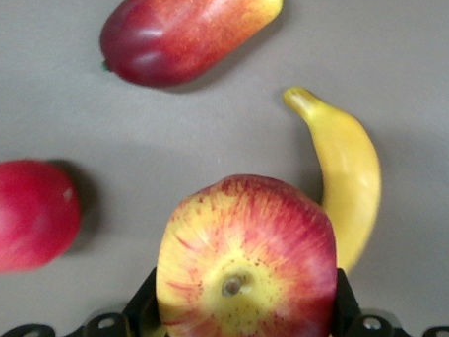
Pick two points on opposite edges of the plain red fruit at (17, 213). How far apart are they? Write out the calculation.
Physical size ≈ 6.9 cm
Opposite edges: (17, 161), (17, 271)
Apparent size = 271 − 161 = 110 px
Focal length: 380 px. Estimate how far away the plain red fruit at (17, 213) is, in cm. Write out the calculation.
Depth = focal length × physical size ÷ apparent size = 380 × 6.9 ÷ 110 = 23.8 cm
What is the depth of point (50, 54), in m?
0.280
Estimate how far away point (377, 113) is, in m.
0.280
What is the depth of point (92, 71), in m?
0.280
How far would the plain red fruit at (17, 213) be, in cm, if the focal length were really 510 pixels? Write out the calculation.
Depth = focal length × physical size ÷ apparent size = 510 × 6.9 ÷ 110 = 32.0 cm
